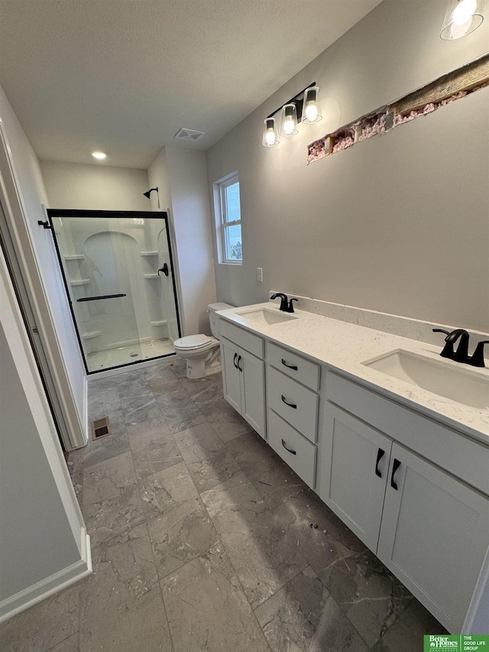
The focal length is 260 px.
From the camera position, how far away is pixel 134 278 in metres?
3.54

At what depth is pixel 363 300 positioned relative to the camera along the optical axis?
5.07 ft

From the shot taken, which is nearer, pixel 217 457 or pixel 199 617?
pixel 199 617

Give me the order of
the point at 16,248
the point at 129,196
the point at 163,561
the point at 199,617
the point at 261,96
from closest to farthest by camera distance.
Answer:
1. the point at 199,617
2. the point at 163,561
3. the point at 16,248
4. the point at 261,96
5. the point at 129,196

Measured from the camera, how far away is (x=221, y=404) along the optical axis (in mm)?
2324

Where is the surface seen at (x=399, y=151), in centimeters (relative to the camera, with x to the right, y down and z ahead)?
(75, -84, 124)

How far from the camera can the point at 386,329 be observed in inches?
55.8

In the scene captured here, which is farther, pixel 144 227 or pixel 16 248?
pixel 144 227

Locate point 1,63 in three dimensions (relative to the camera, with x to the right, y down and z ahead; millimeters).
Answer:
(-1373, -1483, 1456)

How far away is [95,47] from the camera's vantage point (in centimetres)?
140

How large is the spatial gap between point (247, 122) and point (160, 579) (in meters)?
3.05

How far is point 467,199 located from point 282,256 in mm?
1203

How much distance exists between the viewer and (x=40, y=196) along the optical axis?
2434 mm

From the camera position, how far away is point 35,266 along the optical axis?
1.56 metres

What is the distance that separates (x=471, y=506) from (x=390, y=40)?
1.90 metres

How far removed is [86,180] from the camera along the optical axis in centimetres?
319

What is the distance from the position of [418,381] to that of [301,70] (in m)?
1.99

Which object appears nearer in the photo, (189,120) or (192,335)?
(189,120)

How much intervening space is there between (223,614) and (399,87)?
2.37m

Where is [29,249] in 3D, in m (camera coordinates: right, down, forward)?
(-1.27, -0.45, 1.52)

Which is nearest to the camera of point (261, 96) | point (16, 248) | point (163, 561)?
point (163, 561)

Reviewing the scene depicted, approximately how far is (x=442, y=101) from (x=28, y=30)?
197cm

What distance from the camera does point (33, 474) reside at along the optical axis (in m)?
0.96
